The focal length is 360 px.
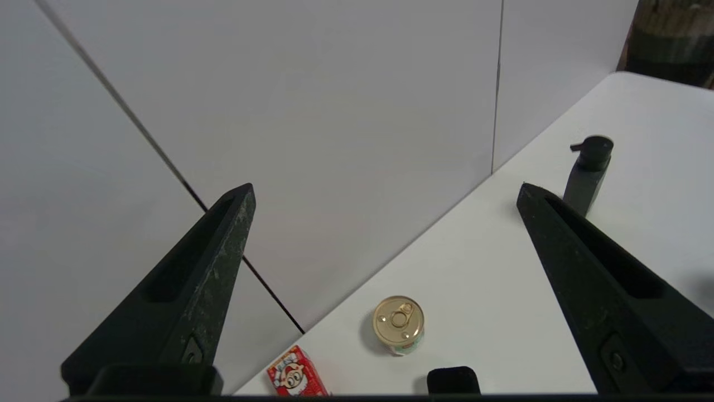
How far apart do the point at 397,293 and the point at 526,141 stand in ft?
1.231

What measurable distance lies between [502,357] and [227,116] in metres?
0.408

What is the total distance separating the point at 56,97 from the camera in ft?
0.743

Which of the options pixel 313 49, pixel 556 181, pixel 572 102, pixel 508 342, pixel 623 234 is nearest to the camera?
pixel 313 49

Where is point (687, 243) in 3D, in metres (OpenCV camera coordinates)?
(0.445, 0.054, 0.478)

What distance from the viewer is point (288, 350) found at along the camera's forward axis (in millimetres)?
464

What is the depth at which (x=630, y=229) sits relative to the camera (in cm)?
51.0

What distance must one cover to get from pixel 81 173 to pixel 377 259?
381 mm

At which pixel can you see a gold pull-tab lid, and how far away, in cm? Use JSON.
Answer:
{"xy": [399, 320], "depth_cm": 45.3}

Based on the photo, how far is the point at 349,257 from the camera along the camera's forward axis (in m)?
0.494

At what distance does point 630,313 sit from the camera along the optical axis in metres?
0.072

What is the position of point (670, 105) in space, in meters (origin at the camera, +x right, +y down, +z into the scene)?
(0.576, -0.180, 0.652)

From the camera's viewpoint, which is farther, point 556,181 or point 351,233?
point 556,181

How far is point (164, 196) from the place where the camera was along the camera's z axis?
0.298 metres

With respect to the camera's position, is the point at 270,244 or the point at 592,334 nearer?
the point at 592,334

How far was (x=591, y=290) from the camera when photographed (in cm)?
8.4

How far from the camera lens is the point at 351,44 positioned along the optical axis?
335mm

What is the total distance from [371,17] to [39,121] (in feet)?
0.888
